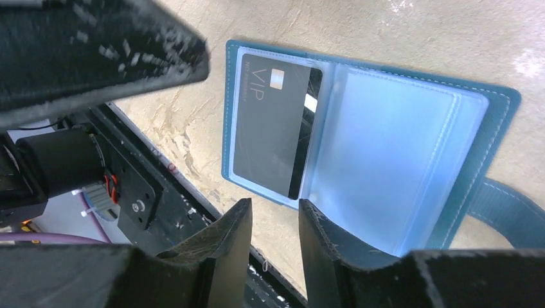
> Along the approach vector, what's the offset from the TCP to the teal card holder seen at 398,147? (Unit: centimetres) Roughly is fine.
roughly 2 centimetres
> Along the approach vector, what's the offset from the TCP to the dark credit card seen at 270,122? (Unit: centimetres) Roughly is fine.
roughly 6 centimetres
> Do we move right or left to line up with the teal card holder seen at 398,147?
right
